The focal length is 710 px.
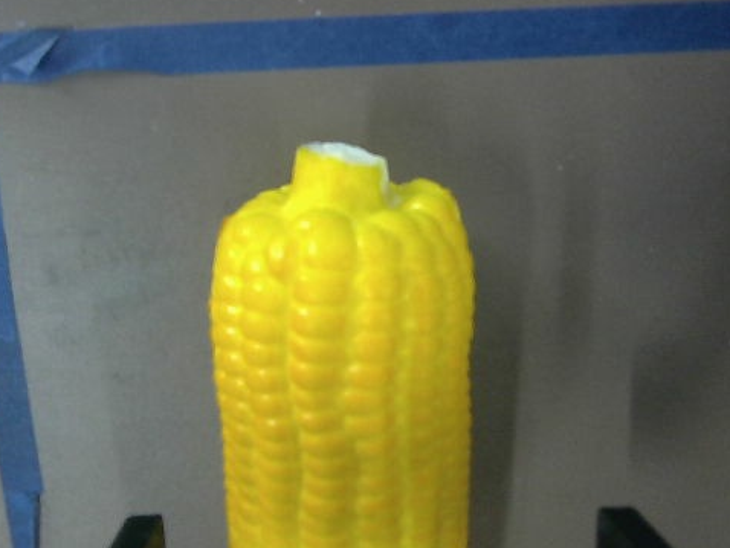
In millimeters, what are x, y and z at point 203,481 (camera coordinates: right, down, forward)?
(-40, 51, 172)

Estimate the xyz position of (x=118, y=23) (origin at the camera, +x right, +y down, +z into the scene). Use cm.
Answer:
(-5.0, -5.1, 14.2)

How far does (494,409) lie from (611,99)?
75 mm

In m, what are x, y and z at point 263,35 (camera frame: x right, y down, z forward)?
(-0.021, -0.049, 0.145)

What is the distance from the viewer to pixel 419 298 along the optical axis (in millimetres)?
117

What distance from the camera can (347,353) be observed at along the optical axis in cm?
11.5

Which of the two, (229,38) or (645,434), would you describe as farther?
(645,434)

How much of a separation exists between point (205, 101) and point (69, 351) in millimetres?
66

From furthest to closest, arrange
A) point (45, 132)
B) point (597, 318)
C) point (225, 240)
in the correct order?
point (597, 318)
point (45, 132)
point (225, 240)

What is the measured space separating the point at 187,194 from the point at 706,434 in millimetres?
137

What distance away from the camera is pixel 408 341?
4.64 inches

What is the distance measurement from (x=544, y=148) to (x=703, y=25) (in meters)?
0.040

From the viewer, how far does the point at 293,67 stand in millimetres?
147

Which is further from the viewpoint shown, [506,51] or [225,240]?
[506,51]

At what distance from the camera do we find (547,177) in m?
0.158

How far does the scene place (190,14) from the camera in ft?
0.468

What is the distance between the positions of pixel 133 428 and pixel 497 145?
0.349 ft

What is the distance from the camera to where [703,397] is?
175 millimetres

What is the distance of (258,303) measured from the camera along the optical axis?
11.7cm

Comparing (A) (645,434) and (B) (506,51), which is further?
(A) (645,434)

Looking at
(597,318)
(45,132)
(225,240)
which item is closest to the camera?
(225,240)

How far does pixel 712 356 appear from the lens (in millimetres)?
172

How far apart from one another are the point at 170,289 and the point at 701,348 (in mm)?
125
